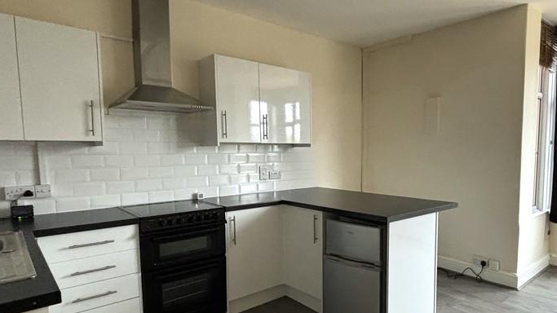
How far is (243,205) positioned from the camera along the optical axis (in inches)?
113

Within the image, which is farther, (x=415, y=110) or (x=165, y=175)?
(x=415, y=110)

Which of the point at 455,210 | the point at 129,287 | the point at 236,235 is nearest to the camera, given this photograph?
the point at 129,287

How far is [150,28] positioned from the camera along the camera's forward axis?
2.95m

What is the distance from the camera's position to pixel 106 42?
2.96 meters

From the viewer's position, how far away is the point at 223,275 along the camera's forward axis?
2764 millimetres

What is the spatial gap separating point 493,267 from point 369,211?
1983mm

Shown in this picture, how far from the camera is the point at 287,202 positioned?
302cm

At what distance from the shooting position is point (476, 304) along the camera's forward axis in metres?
2.80

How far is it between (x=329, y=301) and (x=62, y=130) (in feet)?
7.03

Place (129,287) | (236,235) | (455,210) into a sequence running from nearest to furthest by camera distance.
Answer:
(129,287), (236,235), (455,210)

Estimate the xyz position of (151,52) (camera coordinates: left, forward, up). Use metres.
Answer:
(0.93, 2.94, 0.78)

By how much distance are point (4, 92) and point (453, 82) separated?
12.0 ft

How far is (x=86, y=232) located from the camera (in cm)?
229

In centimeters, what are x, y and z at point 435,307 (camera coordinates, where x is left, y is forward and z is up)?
(-130, 266, -125)

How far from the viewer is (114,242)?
2371mm

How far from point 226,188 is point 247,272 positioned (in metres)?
0.88

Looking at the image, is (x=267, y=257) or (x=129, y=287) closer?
(x=129, y=287)

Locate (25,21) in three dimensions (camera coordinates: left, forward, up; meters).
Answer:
(1.47, 2.44, 0.79)

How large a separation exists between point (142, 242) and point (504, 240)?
3.20 m

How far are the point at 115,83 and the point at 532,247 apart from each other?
421cm

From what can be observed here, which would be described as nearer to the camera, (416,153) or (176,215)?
(176,215)

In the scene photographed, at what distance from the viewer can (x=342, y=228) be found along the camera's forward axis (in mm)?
2437
